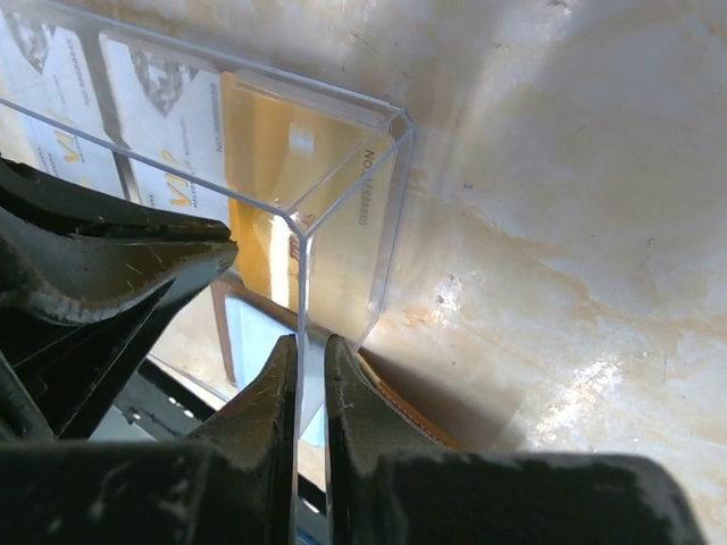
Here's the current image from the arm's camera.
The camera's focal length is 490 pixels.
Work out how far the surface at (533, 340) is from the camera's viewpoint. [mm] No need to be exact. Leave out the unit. 166
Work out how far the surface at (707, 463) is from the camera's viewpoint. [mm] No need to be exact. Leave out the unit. 159
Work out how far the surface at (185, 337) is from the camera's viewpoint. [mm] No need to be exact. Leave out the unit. 317
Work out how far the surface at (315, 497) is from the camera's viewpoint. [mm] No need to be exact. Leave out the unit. 364
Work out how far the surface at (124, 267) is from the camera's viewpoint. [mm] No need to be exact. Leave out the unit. 102
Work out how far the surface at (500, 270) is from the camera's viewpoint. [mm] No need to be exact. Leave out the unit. 158
